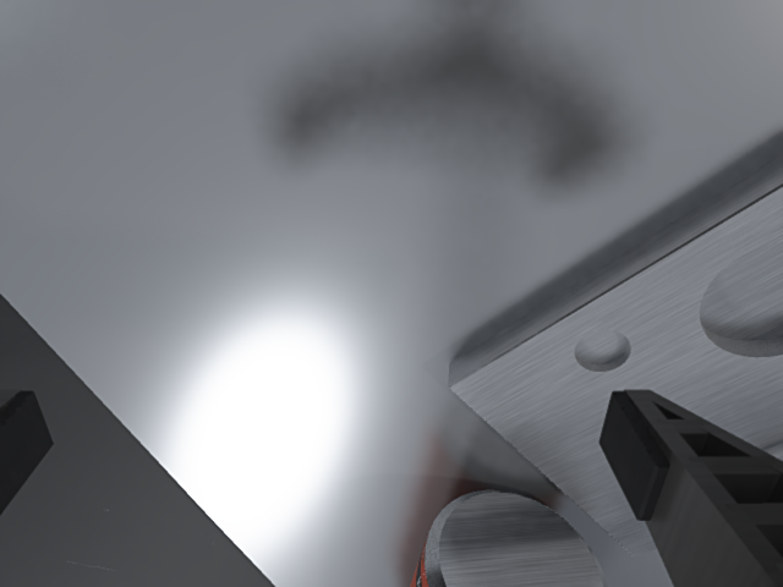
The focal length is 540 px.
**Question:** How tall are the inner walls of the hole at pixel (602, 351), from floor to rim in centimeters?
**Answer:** roughly 0.3 cm

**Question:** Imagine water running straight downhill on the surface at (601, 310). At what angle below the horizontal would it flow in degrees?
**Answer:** roughly 0°

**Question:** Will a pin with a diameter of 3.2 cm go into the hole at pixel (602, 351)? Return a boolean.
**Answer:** false

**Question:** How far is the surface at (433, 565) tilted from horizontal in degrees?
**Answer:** roughly 82°

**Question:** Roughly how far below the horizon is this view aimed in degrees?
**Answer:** roughly 57°

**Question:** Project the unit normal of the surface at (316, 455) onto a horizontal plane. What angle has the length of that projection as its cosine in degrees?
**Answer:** roughly 90°

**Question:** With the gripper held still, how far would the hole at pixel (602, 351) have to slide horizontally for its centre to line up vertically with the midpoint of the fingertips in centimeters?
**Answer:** roughly 7.2 cm

